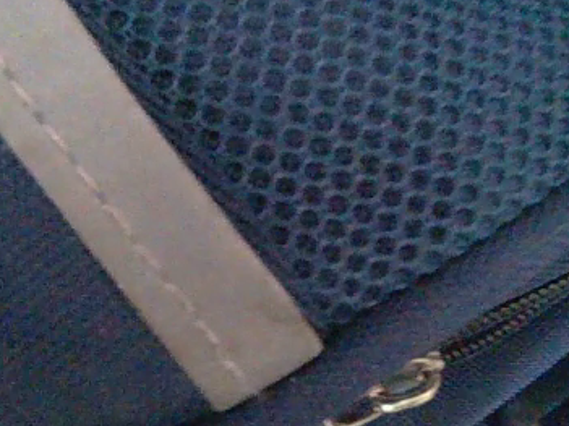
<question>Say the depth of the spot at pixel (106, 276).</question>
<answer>~0.062 m</answer>
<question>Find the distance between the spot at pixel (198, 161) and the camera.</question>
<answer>~0.064 m</answer>
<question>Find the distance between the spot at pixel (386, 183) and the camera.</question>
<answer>~0.064 m</answer>
